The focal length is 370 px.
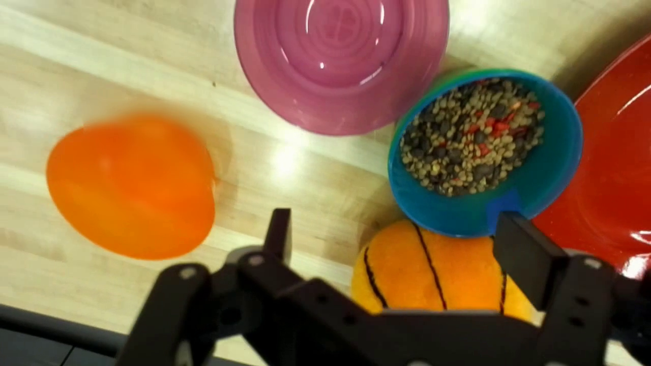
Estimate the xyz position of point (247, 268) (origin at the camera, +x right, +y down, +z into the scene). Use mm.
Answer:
(-23, 25, 109)

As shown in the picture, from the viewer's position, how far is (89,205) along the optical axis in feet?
0.987

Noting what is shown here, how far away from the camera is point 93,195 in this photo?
0.989ft

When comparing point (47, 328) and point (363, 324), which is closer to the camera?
point (363, 324)

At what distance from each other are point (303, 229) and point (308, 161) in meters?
0.073

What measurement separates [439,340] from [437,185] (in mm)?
218

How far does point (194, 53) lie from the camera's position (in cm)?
26.0

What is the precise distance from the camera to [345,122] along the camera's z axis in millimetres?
253

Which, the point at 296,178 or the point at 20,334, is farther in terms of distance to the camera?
the point at 20,334

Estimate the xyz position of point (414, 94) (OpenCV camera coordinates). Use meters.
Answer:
(0.058, -0.059, 0.248)

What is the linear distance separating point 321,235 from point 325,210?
2.9 centimetres

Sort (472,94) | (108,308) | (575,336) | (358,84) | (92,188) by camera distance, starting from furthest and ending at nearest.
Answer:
(108,308), (92,188), (358,84), (472,94), (575,336)

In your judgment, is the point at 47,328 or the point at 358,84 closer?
the point at 358,84

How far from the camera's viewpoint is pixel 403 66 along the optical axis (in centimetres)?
25.1

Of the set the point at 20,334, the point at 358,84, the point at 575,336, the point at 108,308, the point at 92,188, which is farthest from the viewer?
the point at 20,334

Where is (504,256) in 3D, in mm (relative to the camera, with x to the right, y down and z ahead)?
(73, 30, 152)

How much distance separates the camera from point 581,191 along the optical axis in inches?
11.89

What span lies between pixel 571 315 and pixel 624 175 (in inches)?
11.12

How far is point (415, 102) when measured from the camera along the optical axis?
0.245 metres

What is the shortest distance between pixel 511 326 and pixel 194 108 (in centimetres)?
25.7

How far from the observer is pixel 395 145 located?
233mm

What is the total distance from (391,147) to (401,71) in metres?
0.057

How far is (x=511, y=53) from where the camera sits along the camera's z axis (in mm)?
255
